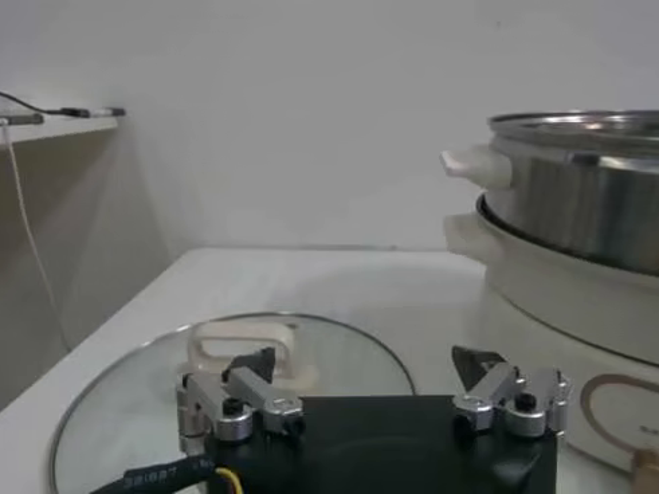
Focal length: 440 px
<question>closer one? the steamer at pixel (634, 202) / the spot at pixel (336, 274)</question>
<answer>the steamer at pixel (634, 202)</answer>
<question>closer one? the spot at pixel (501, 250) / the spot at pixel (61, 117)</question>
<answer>the spot at pixel (501, 250)</answer>
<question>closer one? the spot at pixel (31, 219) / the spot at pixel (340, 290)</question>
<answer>the spot at pixel (340, 290)</answer>
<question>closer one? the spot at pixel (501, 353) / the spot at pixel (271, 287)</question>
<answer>the spot at pixel (501, 353)</answer>
